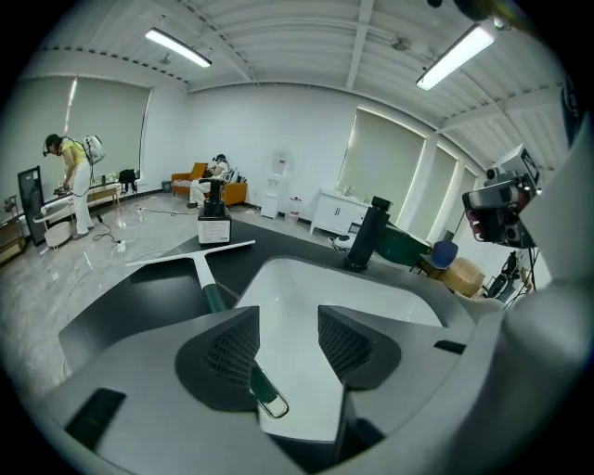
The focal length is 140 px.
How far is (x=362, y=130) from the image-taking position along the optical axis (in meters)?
2.172

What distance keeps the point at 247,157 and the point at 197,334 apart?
3324 mm

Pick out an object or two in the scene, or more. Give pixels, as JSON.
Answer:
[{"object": "squeegee", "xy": [205, 284]}]

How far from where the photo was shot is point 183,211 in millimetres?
2118

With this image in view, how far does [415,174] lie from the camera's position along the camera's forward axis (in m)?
2.280

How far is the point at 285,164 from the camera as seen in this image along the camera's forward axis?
8.081ft

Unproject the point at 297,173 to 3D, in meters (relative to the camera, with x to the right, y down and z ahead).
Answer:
(0.045, -1.306, 2.660)

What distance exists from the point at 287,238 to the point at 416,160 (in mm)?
3500

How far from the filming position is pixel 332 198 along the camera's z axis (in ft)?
7.364

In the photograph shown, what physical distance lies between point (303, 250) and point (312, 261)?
4.6cm

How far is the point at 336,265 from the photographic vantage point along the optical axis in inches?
13.60

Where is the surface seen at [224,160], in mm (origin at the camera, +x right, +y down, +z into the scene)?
(-1524, -1680, 2598)

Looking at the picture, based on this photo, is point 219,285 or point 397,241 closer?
point 219,285

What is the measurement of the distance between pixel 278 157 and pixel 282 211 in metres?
1.135

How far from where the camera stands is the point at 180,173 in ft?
8.502

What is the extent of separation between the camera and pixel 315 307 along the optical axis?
242 mm

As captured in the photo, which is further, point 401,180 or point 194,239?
point 401,180

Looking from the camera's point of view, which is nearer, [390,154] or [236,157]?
[390,154]
